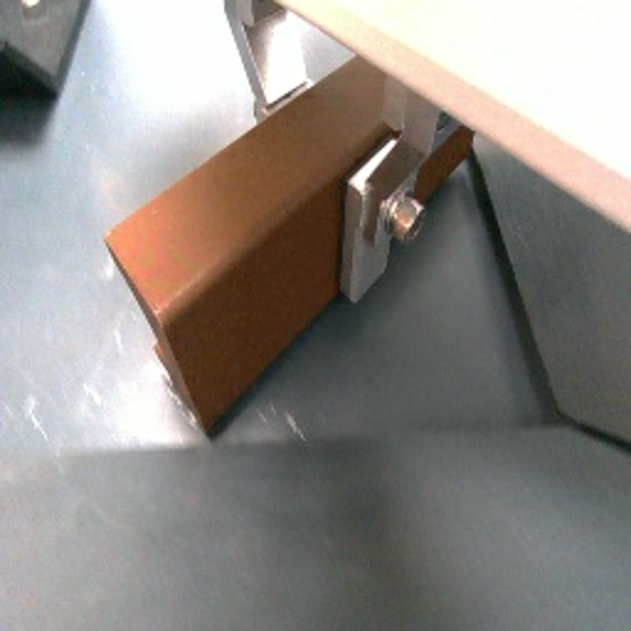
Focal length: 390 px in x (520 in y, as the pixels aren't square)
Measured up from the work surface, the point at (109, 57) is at 0 mm.
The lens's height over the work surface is 128 mm.
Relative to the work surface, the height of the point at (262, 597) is 43 mm.
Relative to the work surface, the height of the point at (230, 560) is 37 mm.
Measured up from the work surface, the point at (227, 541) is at 33 mm.
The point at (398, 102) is 62 mm above the work surface.
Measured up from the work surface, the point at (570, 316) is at 18 mm.
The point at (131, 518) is 28 mm above the work surface.
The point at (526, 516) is 33 mm above the work surface.
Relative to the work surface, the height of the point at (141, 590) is 40 mm.
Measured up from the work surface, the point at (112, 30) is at 0 mm.
